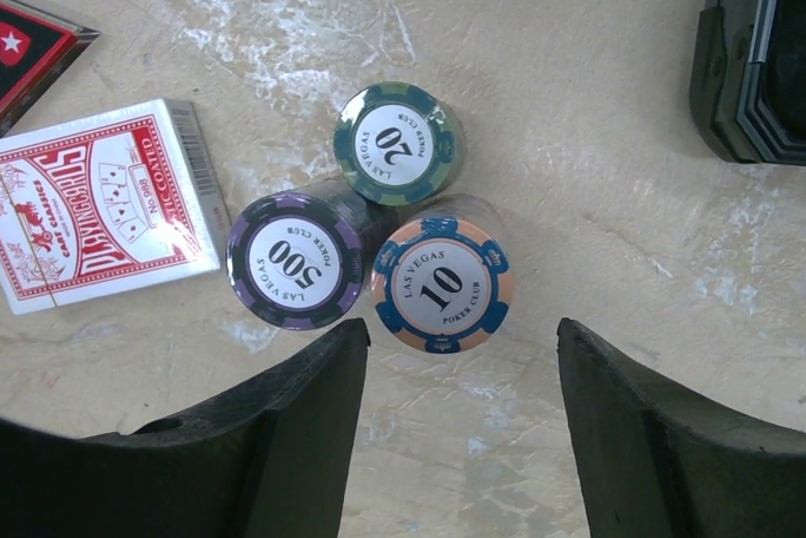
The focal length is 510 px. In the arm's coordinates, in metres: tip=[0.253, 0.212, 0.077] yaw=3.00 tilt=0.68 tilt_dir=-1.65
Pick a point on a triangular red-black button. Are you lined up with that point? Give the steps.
Triangular red-black button: at (20, 44)
Going straight down, the gripper lands at: (459, 359)
Gap right in the picture ≈ -0.166 m
Gap up in the picture ≈ 0.105 m
Picture right, in the arm's axes = (cos(yaw), sin(yaw)) = (cos(3.00), sin(3.00)) = (-0.990, 0.141)
Picture up, in the arm's axes = (-sin(yaw), cos(yaw)) = (-0.141, -0.990)
Move = gap right × picture right + gap up × picture up = -0.166 × (-0.990, 0.141) + 0.105 × (-0.141, -0.990) = (0.150, -0.127) m
Goal = tip + move = (0.253, 0.212) + (0.150, -0.127) = (0.403, 0.085) m
Distance to move = √(0.150² + (-0.127)²) = 0.197 m
Lined up (within 0.02 m)? 0.197 ≥ 0.02, so no
